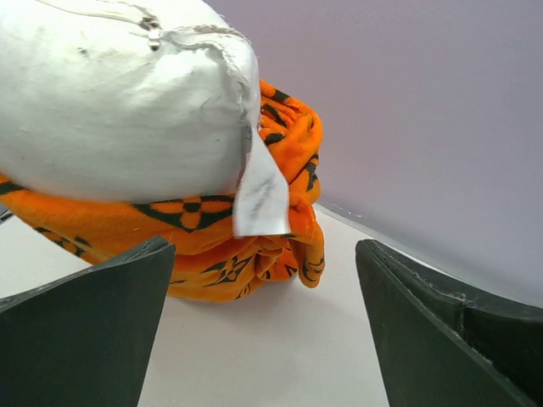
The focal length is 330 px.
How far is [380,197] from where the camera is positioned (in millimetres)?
737

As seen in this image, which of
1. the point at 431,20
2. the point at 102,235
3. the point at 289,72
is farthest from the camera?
the point at 289,72

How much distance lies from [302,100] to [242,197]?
522 millimetres

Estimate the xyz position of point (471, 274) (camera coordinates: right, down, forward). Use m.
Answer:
(0.443, 0.161, 0.724)

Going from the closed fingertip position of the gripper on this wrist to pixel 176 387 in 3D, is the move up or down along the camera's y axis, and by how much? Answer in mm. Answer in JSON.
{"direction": "down", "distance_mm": 293}

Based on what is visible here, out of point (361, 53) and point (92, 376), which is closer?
point (92, 376)

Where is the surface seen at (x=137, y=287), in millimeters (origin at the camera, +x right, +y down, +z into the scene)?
(-43, 29, 109)

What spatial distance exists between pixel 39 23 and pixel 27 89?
0.040 metres

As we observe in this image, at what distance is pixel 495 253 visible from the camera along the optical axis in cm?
66.9

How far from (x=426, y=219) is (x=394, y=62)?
34.0cm

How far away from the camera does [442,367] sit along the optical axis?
0.256 feet

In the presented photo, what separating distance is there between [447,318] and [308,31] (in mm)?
605

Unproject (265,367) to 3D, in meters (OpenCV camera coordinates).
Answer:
(-0.006, 0.290, 0.575)

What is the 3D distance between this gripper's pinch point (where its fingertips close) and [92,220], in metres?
0.147

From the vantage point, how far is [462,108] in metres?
0.529

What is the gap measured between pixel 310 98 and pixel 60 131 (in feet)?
1.761

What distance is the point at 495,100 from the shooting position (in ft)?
1.631

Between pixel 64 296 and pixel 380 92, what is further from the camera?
pixel 380 92

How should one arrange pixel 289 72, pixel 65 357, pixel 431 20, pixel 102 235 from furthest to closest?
1. pixel 289 72
2. pixel 431 20
3. pixel 102 235
4. pixel 65 357

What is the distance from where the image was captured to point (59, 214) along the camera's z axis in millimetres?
233

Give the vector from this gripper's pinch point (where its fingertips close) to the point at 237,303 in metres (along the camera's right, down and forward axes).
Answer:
(-0.059, 0.182, 0.500)

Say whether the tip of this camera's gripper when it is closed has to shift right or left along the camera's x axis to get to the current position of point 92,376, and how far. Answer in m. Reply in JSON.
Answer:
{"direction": "left", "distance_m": 0.042}

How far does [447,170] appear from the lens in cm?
61.2

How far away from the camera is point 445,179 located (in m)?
0.624

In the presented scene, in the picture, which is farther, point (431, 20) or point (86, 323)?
point (431, 20)

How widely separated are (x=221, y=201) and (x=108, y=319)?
0.155m

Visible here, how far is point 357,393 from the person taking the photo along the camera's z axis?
55.8 cm
